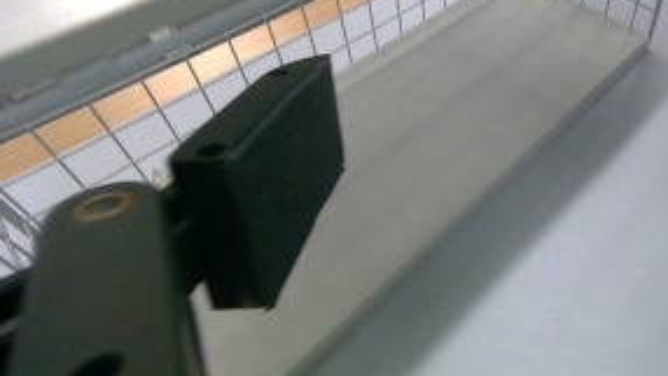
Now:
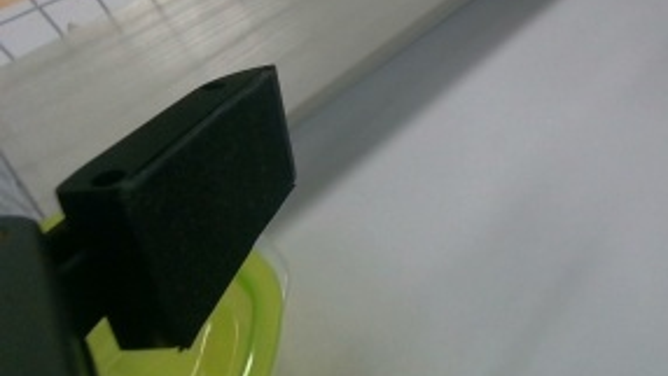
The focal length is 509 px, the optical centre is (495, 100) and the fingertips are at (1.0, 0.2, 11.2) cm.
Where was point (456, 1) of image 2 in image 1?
[517, 164]
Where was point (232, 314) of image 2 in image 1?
out of view
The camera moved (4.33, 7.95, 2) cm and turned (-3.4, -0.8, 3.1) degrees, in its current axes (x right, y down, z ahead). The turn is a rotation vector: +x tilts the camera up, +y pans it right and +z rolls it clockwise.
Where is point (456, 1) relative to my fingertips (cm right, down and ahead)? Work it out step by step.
Match in image 1: (517, 164)
Lens distortion: small
With the camera's turn undone = (517, 164) rotated by (3.4, 0.8, -3.1) degrees = (527, 132)
Shift in y = 132 - 1 = 131 px
Pixels from centre = 132 - 100 = 32 px
Depth = (focal length * move down - pixels from centre * move ahead) / shift = (509 * 7.95 - 32 * 2) / 131 = (4046.55 - 64) / 131 = 3982.55 / 131 = 30.4 cm
Right of the camera = (x - centre x) * depth / focal length = (456 - 495) * 30.4 / 509 = -2.3 cm
Down from the camera = (y - centre y) * depth / focal length = (1 - 100) * 30.4 / 509 = -5.9 cm
From the fingertips = (right, down, depth) - fingertips = (-2.3, -5.9, 30.4) - (1.0, 0.2, 11.2) = (-3.3, -6.1, 19.2) cm
Would closing now pinch that exact spot? no
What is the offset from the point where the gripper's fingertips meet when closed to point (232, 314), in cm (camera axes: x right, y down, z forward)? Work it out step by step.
Match in image 1: out of view, so can't triangulate
Depth by eye: about 18.7 cm
Right of the camera = (x - centre x) * depth / focal length = (232 - 495) * 18.7 / 509 = -9.7 cm
Down from the camera = (y - centre y) * depth / focal length = (314 - 100) * 18.7 / 509 = 7.9 cm
From the fingertips = (right, down, depth) - fingertips = (-9.7, 7.9, 18.7) - (1.0, 0.2, 11.2) = (-10.7, 7.7, 7.5) cm
Would closing now pinch that exact spot? no
